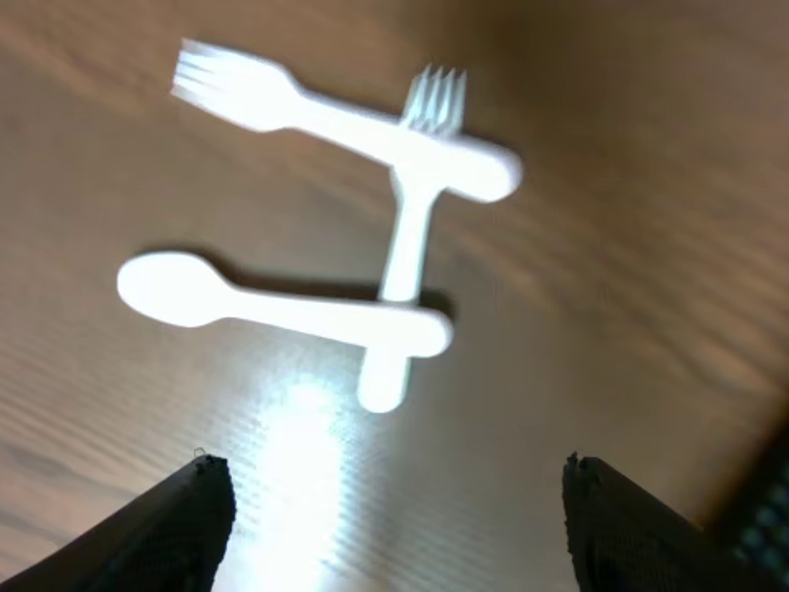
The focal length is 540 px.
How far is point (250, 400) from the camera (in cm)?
27.4
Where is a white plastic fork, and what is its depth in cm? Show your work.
Position in the image: (232, 83)
Endpoints: (178, 67), (518, 181)
Apparent size = sqrt((518 - 178)**2 + (181 - 67)**2) = 359 px
Real size ~ 16.5 cm
Distance = focal length * real size / apparent size = 540 * 16.5 / 359 = 24.8 cm
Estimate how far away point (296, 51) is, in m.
0.242
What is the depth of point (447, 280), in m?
0.259
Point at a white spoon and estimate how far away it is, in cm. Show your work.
Position in the image: (175, 288)
Endpoints: (118, 274), (443, 350)
Apparent size = sqrt((443 - 118)**2 + (350 - 274)**2) = 334 px
Real size ~ 16.0 cm
Distance = focal length * real size / apparent size = 540 * 16.0 / 334 = 25.9 cm
